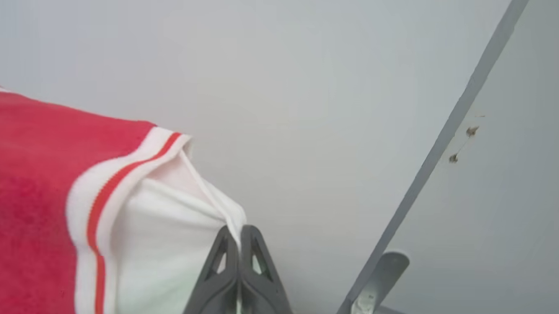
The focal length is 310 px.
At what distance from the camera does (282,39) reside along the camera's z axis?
1.028 feet

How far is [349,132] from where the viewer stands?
1.184 ft

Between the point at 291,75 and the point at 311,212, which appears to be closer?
the point at 291,75

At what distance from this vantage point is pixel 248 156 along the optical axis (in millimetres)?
388

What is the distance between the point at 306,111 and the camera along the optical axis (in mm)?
351

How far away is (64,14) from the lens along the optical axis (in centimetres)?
31.1

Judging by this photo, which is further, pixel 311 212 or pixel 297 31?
pixel 311 212

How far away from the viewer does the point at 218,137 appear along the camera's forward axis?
14.89 inches

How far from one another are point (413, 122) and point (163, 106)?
0.28 metres

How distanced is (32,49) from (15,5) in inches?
1.91

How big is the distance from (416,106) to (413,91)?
0.058 feet

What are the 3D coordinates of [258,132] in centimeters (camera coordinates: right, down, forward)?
(-2.6, -2.8, 36.9)

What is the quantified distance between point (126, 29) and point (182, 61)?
67mm

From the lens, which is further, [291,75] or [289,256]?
[289,256]

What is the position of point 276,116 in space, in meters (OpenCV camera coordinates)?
(-0.004, -0.045, 0.356)

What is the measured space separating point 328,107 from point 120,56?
23.7cm

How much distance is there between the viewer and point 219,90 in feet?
1.13

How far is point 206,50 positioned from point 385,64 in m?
0.18

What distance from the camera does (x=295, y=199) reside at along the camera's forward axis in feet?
1.38

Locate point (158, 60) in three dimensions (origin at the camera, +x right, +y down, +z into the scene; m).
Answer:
(-0.132, -0.107, 0.332)

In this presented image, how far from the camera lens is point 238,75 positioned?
33.4cm
